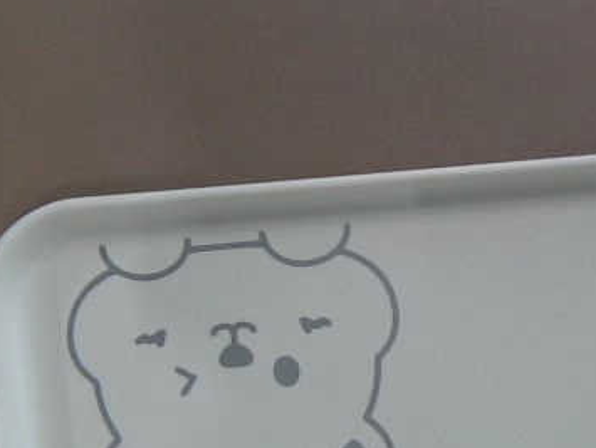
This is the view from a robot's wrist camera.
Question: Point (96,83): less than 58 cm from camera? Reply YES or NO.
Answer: YES.

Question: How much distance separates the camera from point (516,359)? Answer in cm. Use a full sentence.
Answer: Looking through the camera, point (516,359) is about 23.5 cm away.

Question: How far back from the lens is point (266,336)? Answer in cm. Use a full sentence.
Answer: From the viewpoint of this photo, point (266,336) is 24.5 cm away.

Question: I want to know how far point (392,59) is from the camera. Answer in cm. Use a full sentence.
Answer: From the lens, point (392,59) is about 24.4 cm away.

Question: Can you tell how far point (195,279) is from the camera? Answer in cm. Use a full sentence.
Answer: The depth of point (195,279) is 24.9 cm.

